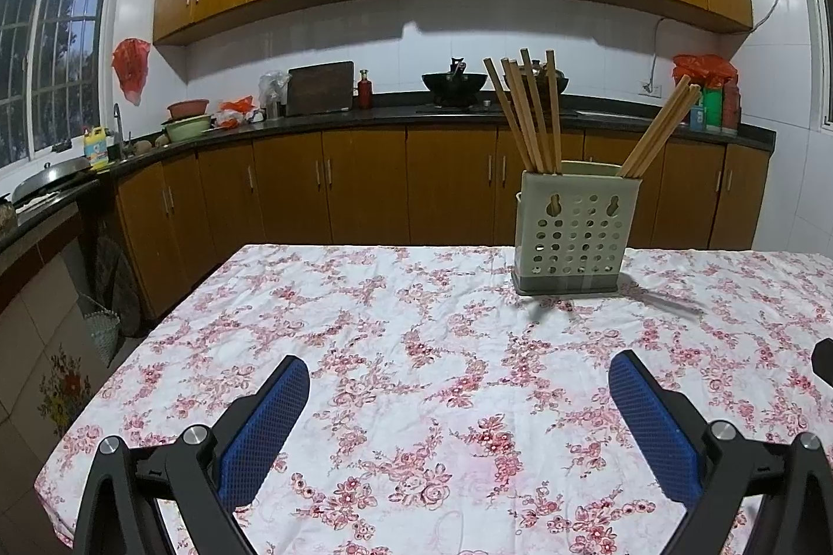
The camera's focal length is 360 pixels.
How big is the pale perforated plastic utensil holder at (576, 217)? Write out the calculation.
Actual size ≈ 15.9 cm
Edge pixels: (572, 293), (580, 161)
Apparent size = √((580 − 572)² + (293 − 161)²) = 132 px
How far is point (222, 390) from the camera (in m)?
0.26
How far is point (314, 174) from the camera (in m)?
1.54
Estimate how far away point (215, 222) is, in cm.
164.5
